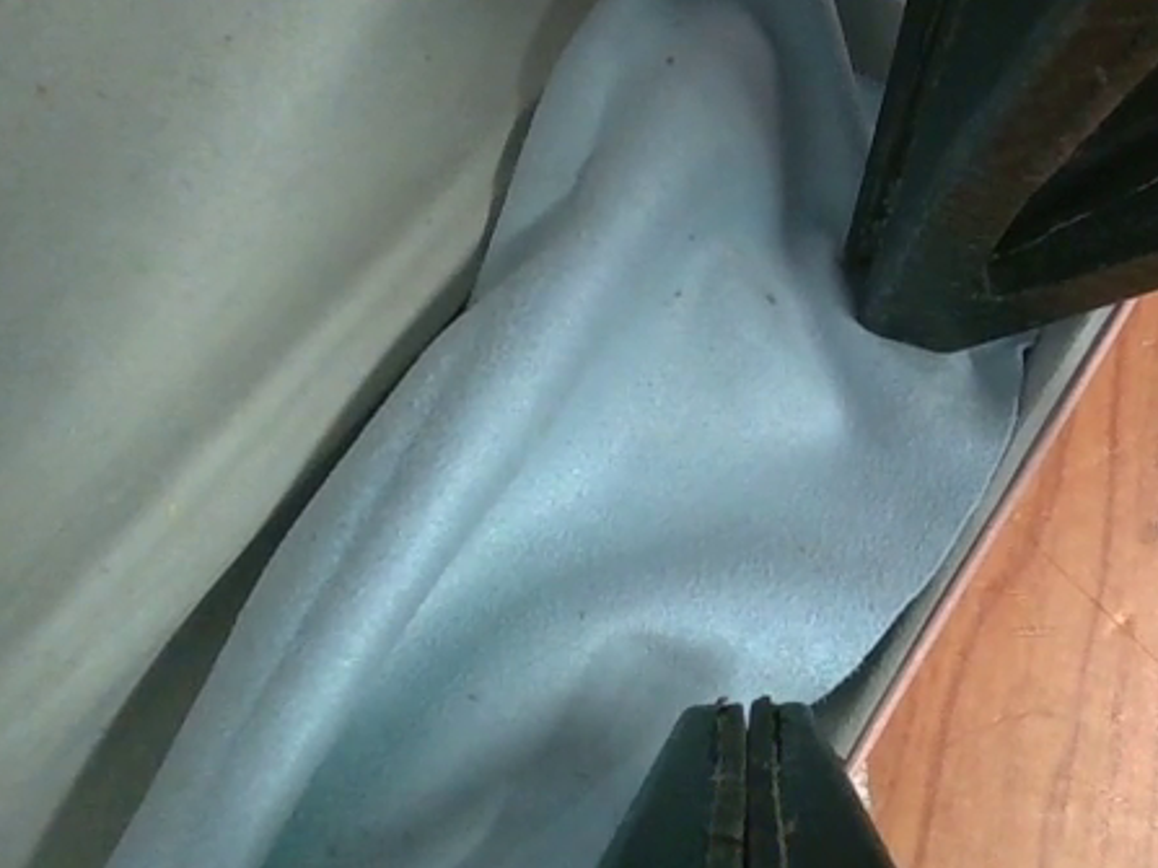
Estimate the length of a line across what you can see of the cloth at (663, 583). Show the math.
Actual size ≈ 5.4 cm
Edges: (375, 418), (835, 682)
Size in pixels = √((835 − 375)² + (682 − 418)²) = 530 px
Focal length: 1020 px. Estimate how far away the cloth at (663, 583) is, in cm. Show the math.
Distance from the camera = focal length × actual size ÷ size in pixels = 1020 × 5.4 ÷ 530 = 10.4 cm
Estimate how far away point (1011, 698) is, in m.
0.121
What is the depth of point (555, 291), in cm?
10.0
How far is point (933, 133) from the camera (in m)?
0.096
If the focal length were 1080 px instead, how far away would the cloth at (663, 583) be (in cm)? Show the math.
Distance from the camera = focal length × actual size ÷ size in pixels = 1080 × 5.4 ÷ 530 = 11.0 cm
